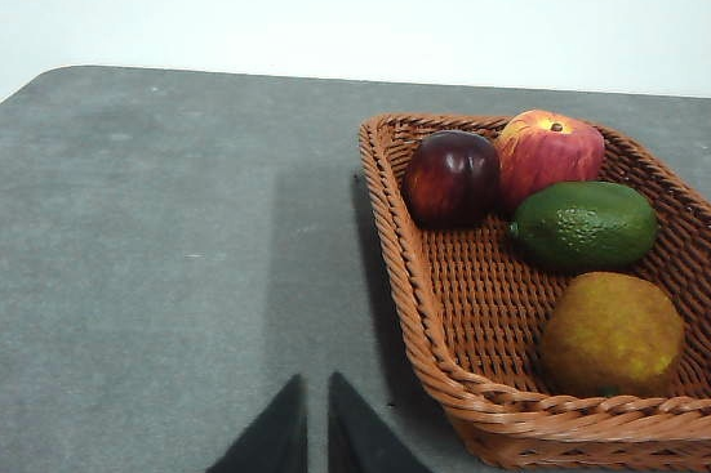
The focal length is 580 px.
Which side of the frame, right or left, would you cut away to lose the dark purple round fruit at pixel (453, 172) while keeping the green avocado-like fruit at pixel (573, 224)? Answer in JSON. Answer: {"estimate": "left"}
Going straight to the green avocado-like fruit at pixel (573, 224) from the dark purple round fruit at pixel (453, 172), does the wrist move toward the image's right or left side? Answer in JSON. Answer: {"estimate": "right"}
